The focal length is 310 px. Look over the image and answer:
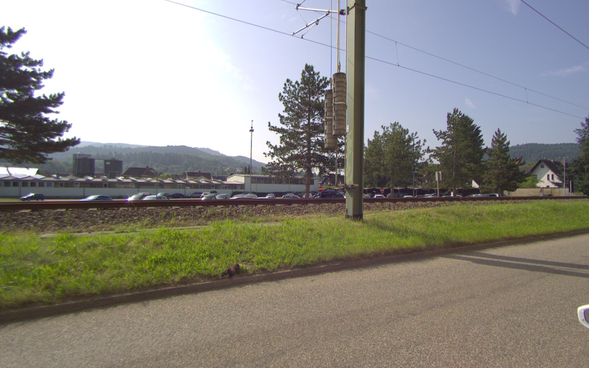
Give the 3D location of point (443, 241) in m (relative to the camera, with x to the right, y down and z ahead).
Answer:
(3.65, 1.35, 7.51)

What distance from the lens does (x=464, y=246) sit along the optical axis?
7682 mm

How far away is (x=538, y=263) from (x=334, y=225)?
166 inches

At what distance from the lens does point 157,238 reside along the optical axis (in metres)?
5.43

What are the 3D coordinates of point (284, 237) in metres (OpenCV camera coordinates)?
(-0.21, 1.06, 6.38)

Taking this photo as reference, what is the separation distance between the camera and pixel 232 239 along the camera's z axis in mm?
5855

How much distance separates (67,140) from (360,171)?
21.0 metres

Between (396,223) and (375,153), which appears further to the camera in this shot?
(375,153)

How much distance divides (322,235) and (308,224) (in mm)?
591

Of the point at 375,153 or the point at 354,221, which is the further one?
the point at 375,153

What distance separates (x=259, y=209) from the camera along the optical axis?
9049mm

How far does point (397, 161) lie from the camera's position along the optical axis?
105 ft

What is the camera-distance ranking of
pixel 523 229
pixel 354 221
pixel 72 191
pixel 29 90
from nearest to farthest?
pixel 354 221
pixel 523 229
pixel 29 90
pixel 72 191

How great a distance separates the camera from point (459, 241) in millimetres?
7783

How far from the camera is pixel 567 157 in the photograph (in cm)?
6853

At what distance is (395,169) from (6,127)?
31.1 metres

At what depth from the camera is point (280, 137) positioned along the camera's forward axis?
2511cm

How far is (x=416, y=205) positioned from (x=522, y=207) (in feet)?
15.9

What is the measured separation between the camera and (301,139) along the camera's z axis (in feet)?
104

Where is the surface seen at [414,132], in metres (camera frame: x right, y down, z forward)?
(12.99, -5.40, 33.43)

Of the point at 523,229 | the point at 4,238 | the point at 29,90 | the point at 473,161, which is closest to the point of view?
the point at 4,238

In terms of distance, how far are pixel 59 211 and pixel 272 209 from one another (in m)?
5.18

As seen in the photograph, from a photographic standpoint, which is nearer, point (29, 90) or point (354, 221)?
point (354, 221)
